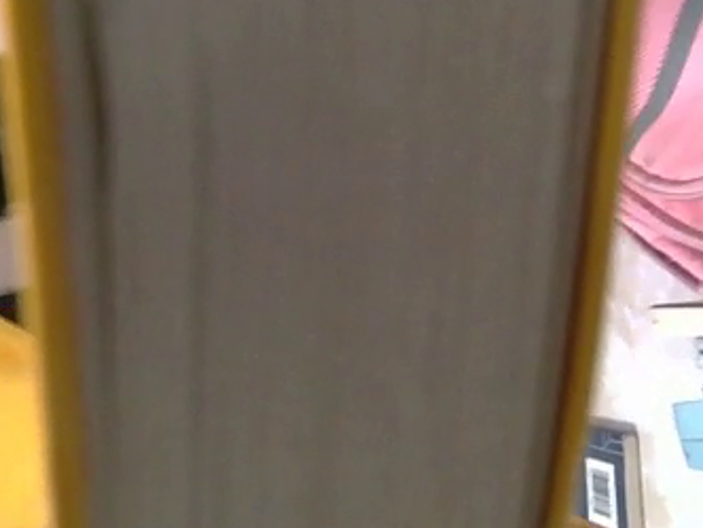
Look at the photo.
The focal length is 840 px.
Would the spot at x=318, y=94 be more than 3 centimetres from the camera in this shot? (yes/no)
yes
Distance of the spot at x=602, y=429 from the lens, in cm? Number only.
46.2
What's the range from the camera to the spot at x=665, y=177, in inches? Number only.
11.7
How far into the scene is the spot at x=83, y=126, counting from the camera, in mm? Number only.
44
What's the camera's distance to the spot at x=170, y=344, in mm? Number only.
48
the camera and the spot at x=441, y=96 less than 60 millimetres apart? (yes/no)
yes
